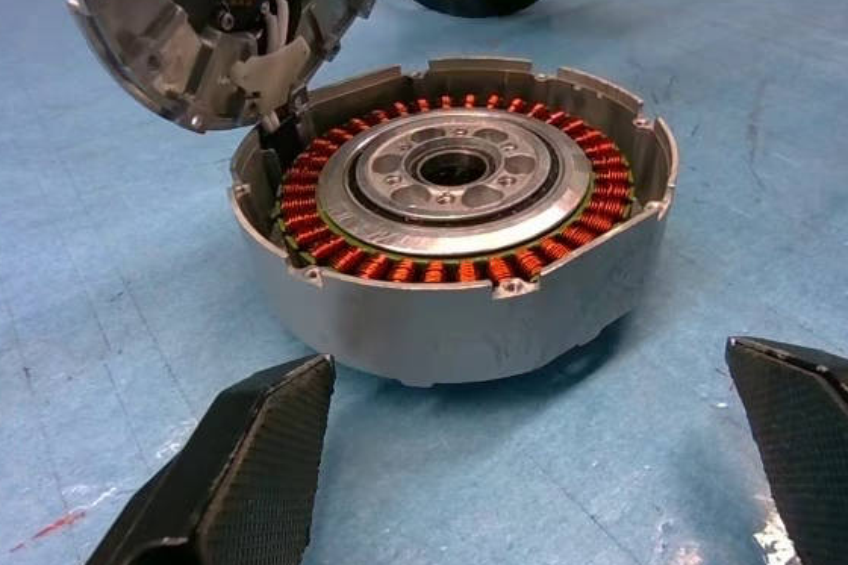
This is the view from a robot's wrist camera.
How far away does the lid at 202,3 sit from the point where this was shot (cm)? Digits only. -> 10.8
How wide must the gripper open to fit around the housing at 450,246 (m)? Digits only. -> 0.078
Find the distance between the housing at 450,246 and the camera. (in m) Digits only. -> 0.113
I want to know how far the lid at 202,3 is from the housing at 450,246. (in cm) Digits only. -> 6.4
